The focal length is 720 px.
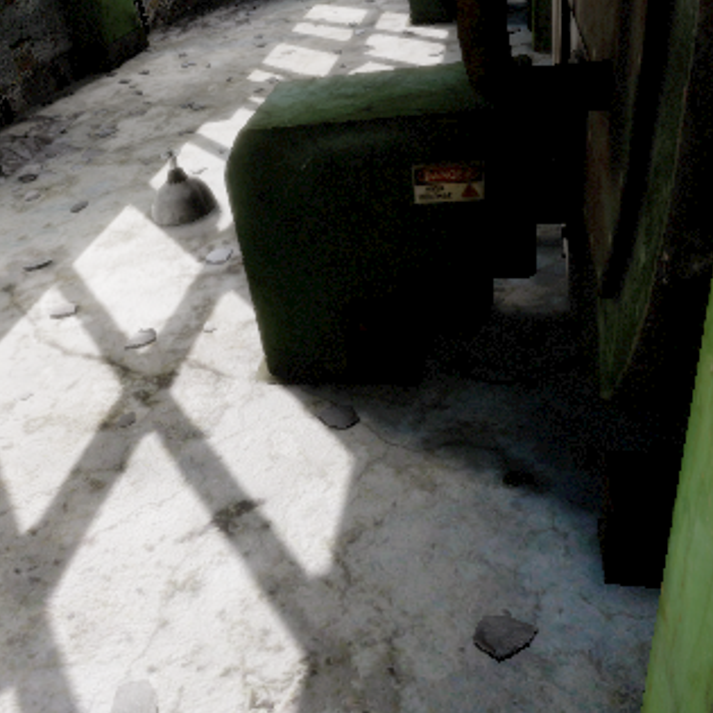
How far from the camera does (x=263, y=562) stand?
2.83 meters

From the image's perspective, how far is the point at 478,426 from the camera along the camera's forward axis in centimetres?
332

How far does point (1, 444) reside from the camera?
3562 millimetres

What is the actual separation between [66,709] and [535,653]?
1557 mm

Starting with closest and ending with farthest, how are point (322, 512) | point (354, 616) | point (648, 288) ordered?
point (648, 288), point (354, 616), point (322, 512)

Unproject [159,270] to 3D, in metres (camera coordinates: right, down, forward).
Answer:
(-1.39, -0.61, 4.90)

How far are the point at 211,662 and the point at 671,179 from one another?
206cm

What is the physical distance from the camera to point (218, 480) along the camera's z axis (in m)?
3.21

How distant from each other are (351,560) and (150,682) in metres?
0.83

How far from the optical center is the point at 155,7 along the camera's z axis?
12.6m

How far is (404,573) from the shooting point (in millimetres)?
2734

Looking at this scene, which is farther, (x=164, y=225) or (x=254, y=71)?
(x=254, y=71)

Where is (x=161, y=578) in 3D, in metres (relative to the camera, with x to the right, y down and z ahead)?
(-0.77, 0.86, 2.81)

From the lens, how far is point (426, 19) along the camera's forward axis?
974 cm

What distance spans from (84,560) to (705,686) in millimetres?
2309

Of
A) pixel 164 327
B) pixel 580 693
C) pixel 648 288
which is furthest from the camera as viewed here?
pixel 164 327

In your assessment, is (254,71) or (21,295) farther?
(254,71)

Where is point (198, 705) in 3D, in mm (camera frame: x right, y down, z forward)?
(-531, 1133, 2396)

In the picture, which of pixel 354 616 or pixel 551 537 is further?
pixel 551 537

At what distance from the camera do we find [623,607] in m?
2.56

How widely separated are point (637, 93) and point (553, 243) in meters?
3.01

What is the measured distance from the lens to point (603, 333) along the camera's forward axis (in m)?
2.56

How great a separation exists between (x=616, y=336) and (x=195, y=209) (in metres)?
3.95
